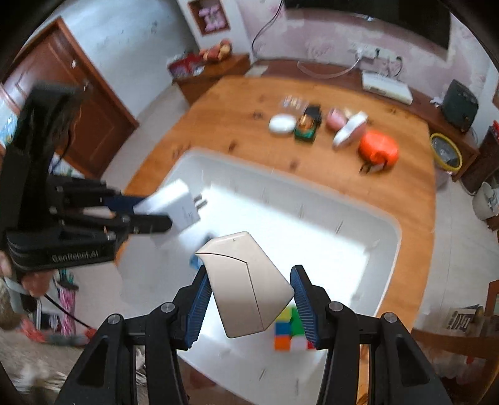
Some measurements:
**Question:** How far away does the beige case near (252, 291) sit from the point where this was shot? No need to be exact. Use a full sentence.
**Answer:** In camera coordinates, the beige case near (252, 291) has a depth of 10 centimeters.

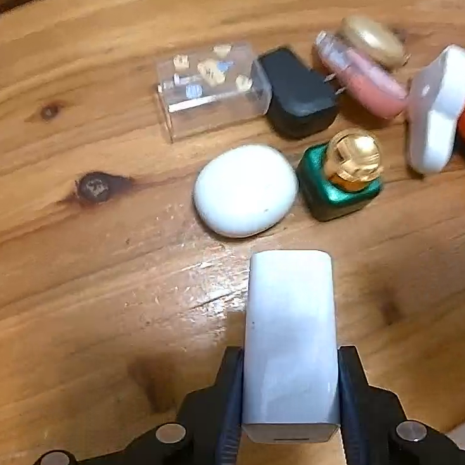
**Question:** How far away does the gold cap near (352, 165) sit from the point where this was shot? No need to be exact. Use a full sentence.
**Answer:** In camera coordinates, the gold cap near (352, 165) has a depth of 18 centimeters.

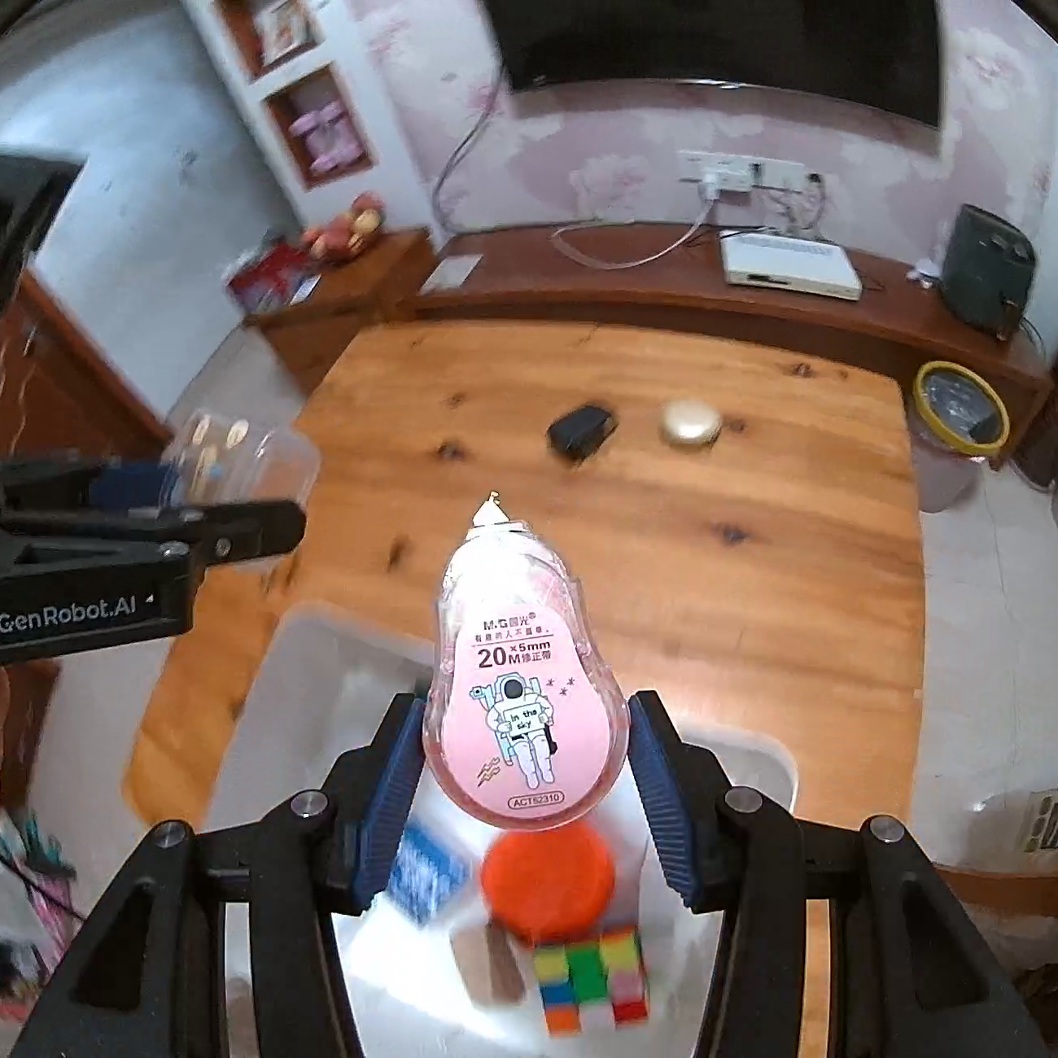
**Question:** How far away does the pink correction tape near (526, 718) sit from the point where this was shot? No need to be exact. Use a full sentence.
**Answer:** In camera coordinates, the pink correction tape near (526, 718) has a depth of 10 centimeters.

